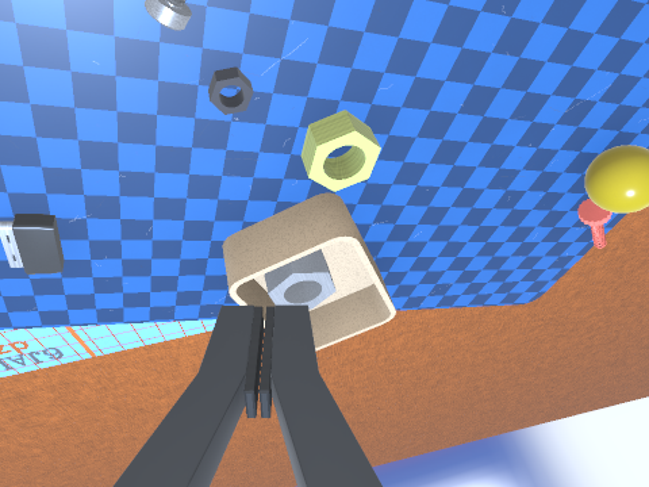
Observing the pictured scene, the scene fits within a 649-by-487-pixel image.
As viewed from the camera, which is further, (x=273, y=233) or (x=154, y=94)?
(x=273, y=233)

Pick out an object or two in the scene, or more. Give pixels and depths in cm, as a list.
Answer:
- nut (230, 100): 20.0 cm
- plug (33, 244): 22.2 cm
- bolt (595, 219): 32.2 cm
- ball (625, 179): 27.2 cm
- tray (299, 240): 24.8 cm

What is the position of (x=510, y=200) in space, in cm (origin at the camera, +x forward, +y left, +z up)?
(31.1, -11.9, 2.7)

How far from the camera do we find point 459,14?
20.2cm

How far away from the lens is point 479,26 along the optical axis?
20.9 cm

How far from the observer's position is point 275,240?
0.254m

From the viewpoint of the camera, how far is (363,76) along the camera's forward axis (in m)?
0.212

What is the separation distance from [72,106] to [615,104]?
276 mm

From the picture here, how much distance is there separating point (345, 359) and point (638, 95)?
2263 mm

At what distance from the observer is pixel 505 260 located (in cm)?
36.7

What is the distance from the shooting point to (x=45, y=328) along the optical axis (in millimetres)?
290

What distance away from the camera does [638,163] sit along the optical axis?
0.888 feet

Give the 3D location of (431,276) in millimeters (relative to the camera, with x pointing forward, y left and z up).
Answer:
(359, -80, -25)

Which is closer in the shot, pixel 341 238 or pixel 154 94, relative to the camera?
pixel 154 94

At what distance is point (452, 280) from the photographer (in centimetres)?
37.1

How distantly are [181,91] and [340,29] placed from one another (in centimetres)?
7.0

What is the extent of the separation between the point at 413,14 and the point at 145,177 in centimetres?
14.1
